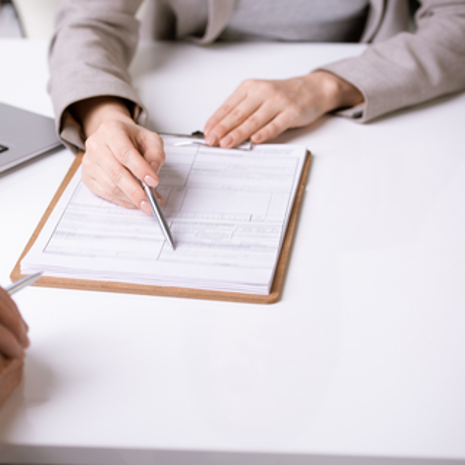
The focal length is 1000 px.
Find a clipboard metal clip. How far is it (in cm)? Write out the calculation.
Pixel: (202, 143)
Endpoints: (160, 132), (253, 147)
Apparent size = √((253 - 160)² + (147 - 132)²) = 94 px
Real size ≈ 9.7 cm
Depth = focal length × real size / apparent size = 1000 × 9.7 / 94 = 103.2 cm
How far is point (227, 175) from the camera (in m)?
0.962
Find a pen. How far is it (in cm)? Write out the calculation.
Pixel: (159, 214)
Endpoints: (141, 180), (173, 249)
Apparent size = √((173 - 141)² + (249 - 180)²) = 76 px
Real size ≈ 6.7 cm
Depth = focal length × real size / apparent size = 1000 × 6.7 / 76 = 88.2 cm
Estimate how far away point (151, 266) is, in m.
0.837
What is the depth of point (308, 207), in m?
0.929
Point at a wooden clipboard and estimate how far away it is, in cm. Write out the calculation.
Pixel: (170, 288)
Endpoints: (16, 265), (289, 256)
Apparent size = √((289 - 16)² + (265 - 256)²) = 273 px
Real size ≈ 22.8 cm
Depth = focal length × real size / apparent size = 1000 × 22.8 / 273 = 83.5 cm
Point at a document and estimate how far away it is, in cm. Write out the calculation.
Pixel: (198, 218)
Endpoints: (23, 259), (294, 195)
Apparent size = √((294 - 23)² + (259 - 195)²) = 278 px
Real size ≈ 24.7 cm
Depth = focal length × real size / apparent size = 1000 × 24.7 / 278 = 88.8 cm
